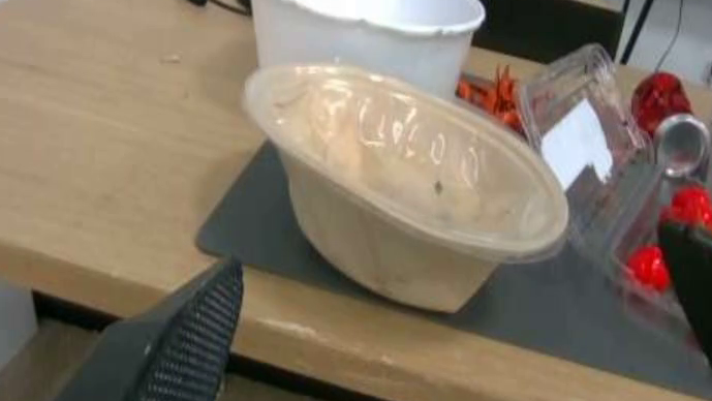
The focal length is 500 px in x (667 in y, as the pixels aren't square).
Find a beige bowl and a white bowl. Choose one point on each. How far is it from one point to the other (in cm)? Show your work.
Beige bowl: at (416, 193), depth ≈ 33.2 cm
White bowl: at (300, 10), depth ≈ 36.3 cm
Difference in the image plane ≈ 13.1 cm
Depth difference = 36.3 − 33.2 = 3.1 cm
Straight-line distance = √(difference in the image plane² + depth difference²) = √(13.1² + 3.1²) = 13.5 cm
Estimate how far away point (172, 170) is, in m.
0.349
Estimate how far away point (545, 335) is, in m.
0.294
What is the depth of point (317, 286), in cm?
28.8
